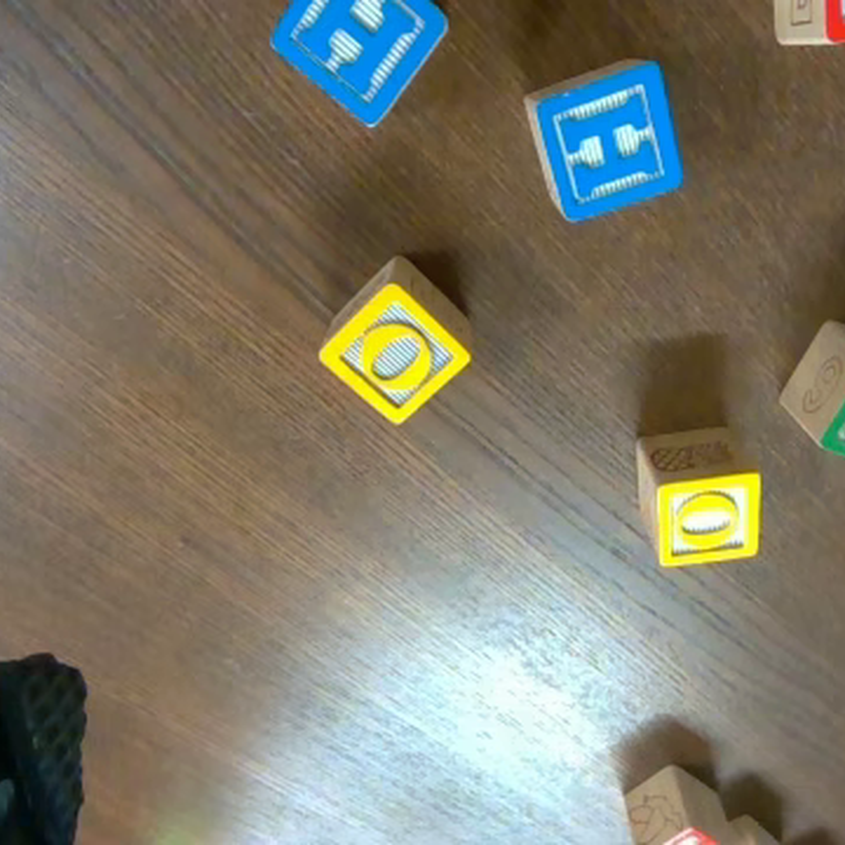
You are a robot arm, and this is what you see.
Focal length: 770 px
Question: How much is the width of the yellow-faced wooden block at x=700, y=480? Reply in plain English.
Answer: I'd put it at 3.4 cm.

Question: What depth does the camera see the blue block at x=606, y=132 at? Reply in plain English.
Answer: It's roughly 18.1 cm from the lens.

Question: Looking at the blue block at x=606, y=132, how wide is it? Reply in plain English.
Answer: It measures about 3.1 cm.

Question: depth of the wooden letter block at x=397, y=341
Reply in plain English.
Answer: Roughly 20.4 cm.

